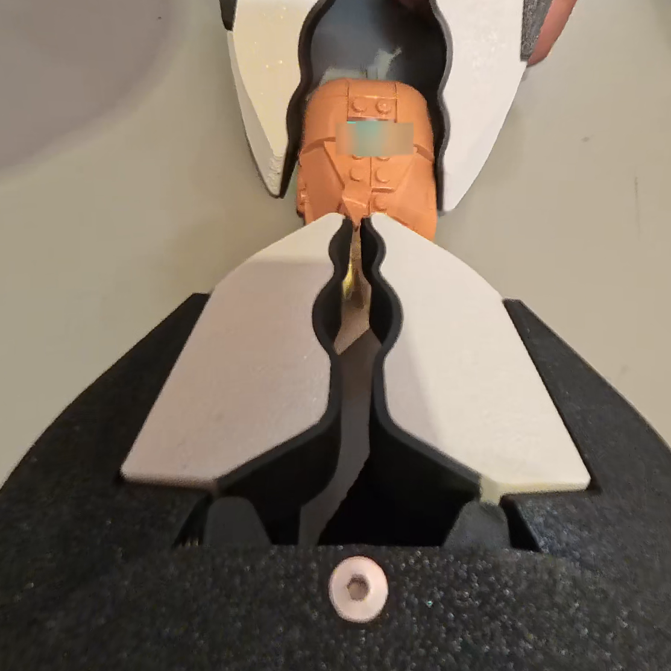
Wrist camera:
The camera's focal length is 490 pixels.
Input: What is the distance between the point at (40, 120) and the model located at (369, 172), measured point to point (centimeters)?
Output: 13.2
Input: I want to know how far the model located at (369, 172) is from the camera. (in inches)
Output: 5.8
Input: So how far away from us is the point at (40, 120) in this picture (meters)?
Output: 0.180
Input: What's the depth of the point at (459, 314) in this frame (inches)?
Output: 3.6
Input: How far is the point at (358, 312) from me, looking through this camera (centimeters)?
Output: 15.4
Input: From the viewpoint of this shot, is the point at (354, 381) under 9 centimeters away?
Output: no
